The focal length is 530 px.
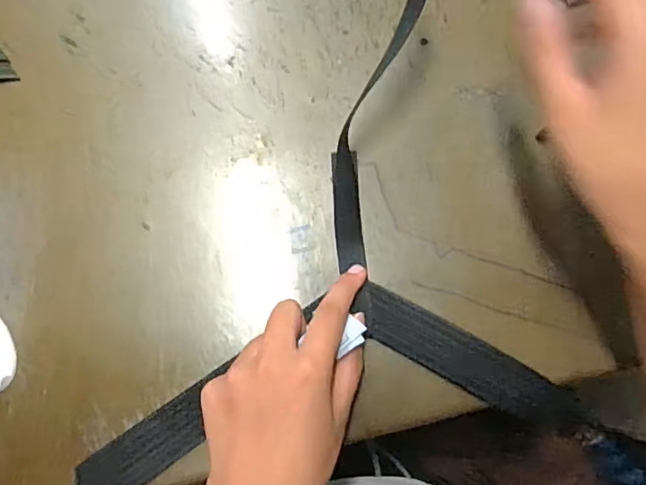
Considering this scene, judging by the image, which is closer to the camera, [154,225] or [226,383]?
[226,383]

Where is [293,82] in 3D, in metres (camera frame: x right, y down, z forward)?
(-0.019, -0.104, 0.359)

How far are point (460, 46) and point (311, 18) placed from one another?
102mm

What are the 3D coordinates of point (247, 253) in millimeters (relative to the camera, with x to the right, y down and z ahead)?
(-47, 8, 335)

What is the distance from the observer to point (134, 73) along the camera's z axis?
0.351m

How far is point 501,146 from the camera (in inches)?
13.96

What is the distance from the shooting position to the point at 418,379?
32.5 centimetres

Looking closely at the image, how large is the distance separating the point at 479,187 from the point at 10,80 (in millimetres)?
306

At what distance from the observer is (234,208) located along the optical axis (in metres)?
0.338

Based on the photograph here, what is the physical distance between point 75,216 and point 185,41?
0.433 feet

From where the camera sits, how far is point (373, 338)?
0.324 m

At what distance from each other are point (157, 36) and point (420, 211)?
0.666 ft

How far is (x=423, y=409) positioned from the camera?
1.063 ft

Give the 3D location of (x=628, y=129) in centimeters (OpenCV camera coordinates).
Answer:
(13.7, -5.0, 23.9)

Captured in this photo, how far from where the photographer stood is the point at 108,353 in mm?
323

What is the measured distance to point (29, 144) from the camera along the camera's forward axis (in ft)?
1.110

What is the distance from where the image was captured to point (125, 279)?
330mm

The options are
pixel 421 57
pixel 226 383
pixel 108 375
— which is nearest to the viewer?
pixel 226 383

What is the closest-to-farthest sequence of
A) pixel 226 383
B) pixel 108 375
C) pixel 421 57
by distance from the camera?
pixel 226 383, pixel 108 375, pixel 421 57

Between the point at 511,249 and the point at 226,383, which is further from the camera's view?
the point at 511,249

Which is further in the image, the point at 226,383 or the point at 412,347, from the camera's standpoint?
the point at 412,347

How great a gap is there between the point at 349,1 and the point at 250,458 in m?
0.296

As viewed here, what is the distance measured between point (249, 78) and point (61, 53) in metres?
0.118
